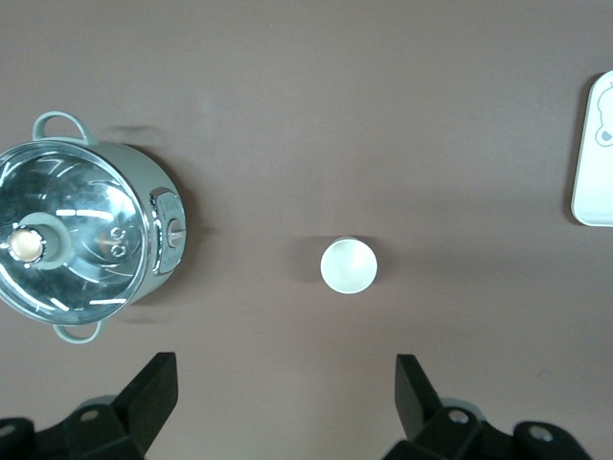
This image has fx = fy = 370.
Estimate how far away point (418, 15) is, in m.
0.525
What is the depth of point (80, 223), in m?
0.519
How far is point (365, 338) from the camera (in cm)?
61.6
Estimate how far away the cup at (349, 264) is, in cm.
50.9
